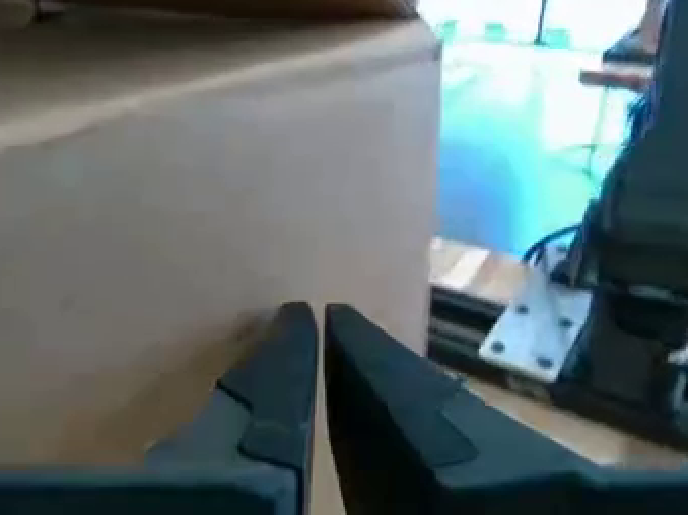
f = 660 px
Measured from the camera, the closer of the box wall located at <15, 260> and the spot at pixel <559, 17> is the box wall located at <15, 260>.
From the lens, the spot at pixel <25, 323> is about seven centimetres away.
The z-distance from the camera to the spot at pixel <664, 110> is thirty-seven centimetres.
